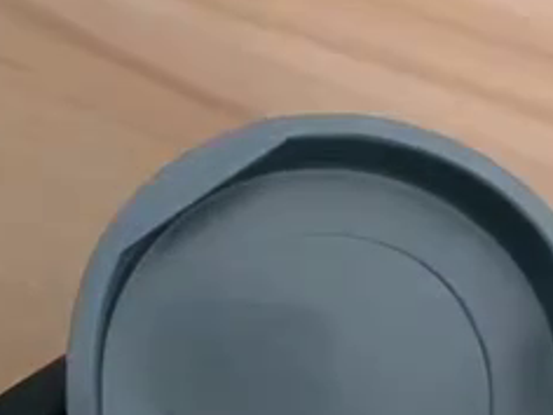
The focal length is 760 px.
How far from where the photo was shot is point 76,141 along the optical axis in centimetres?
21.8

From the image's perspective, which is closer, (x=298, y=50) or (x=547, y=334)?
(x=547, y=334)

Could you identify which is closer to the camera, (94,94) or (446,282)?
(446,282)

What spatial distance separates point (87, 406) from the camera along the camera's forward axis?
8.3cm

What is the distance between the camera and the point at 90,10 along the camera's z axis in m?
0.238

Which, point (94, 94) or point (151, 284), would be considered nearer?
point (151, 284)

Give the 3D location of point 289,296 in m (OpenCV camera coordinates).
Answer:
(0.002, 0.012, 0.102)

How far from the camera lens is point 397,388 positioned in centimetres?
9.8

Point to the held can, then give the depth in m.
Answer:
[336, 385], 0.098 m

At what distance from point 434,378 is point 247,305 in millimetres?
26

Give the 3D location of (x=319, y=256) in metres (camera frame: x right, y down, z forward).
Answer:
(0.006, 0.007, 0.104)

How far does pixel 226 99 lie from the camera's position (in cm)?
22.9

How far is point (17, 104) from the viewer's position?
0.222 m

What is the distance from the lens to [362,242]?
10.5cm

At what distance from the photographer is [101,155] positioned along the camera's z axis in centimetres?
21.7

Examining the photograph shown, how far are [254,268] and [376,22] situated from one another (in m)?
0.156
